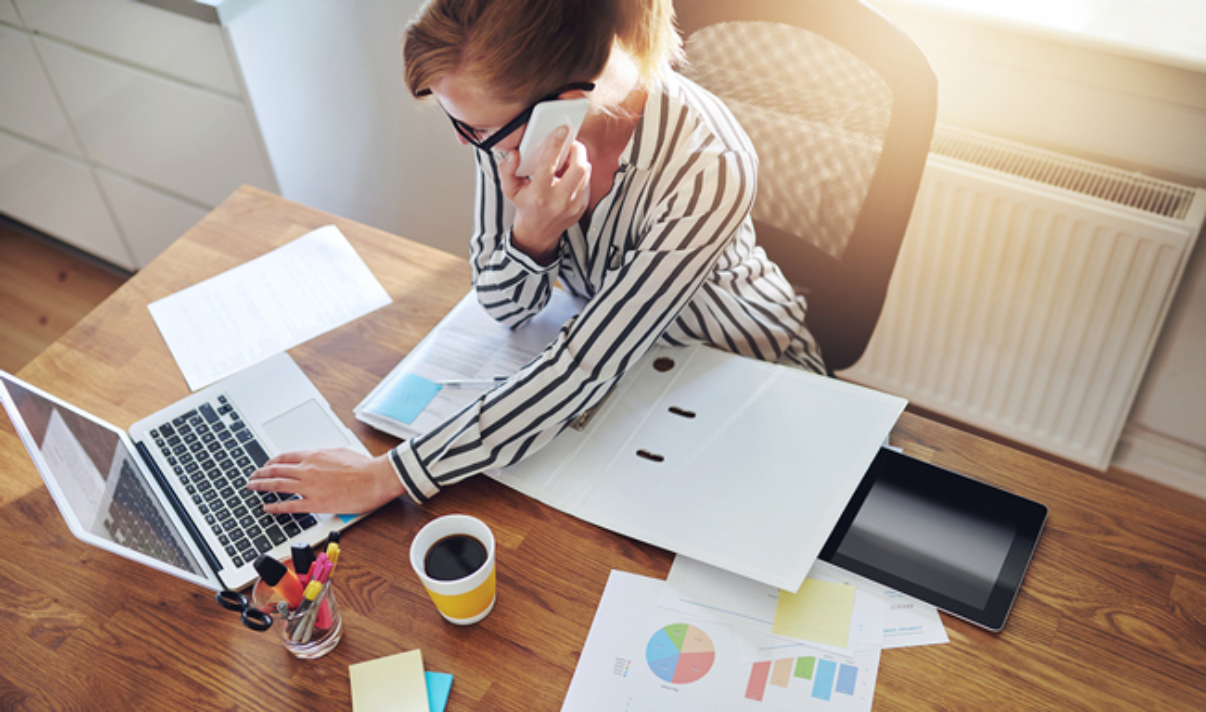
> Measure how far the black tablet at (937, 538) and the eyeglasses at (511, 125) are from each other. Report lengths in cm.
66.8 cm
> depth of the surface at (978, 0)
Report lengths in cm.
193.2 cm
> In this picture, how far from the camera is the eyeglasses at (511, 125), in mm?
1354 mm
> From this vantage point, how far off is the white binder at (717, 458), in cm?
140.4 cm
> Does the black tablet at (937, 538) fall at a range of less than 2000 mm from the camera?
yes
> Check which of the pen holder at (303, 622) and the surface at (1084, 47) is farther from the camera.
the surface at (1084, 47)
